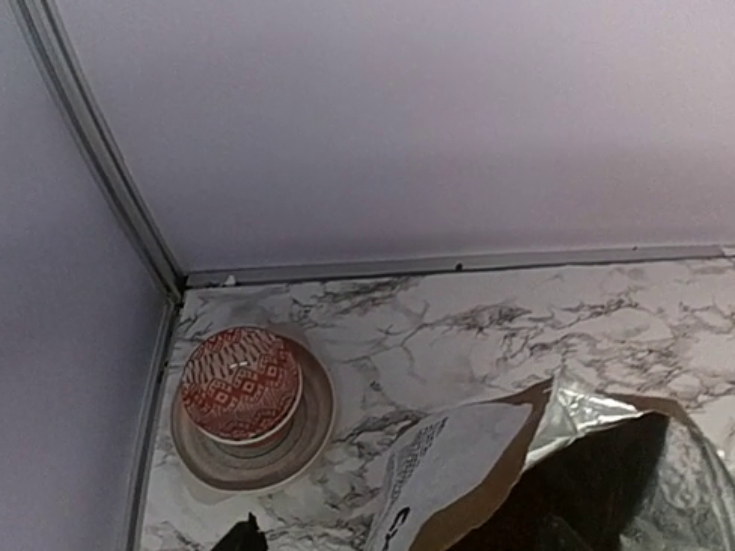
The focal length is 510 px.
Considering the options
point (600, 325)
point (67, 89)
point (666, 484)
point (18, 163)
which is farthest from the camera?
point (600, 325)

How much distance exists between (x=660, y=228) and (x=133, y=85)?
2.209 feet

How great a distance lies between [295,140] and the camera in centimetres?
52.7

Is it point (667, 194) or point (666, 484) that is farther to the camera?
point (667, 194)

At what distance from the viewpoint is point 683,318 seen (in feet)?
1.80

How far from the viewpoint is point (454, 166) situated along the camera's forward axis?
0.55 metres

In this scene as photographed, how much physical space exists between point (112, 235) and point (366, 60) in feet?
1.16

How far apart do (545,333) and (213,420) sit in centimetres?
37.6

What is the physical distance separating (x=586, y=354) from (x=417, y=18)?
0.40 m

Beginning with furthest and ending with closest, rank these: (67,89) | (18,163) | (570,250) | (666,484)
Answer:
(570,250) → (67,89) → (18,163) → (666,484)

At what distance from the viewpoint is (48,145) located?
17.21 inches

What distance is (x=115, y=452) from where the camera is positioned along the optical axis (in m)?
0.50

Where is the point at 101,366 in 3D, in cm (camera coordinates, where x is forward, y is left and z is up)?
(50.6, 29.5, -9.9)

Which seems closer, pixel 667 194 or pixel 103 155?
pixel 103 155

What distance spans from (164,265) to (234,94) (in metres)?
0.28

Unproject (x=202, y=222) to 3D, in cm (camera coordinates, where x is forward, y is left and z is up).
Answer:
(62.0, 20.9, 6.8)

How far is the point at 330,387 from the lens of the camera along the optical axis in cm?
52.5

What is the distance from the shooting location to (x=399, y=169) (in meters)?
0.56

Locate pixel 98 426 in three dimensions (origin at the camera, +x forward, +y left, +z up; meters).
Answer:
(0.482, 0.292, -0.161)

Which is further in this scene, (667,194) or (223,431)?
(667,194)

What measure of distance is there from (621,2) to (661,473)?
1.353 feet

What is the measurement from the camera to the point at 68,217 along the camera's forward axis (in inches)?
18.53

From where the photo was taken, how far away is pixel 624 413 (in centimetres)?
20.1
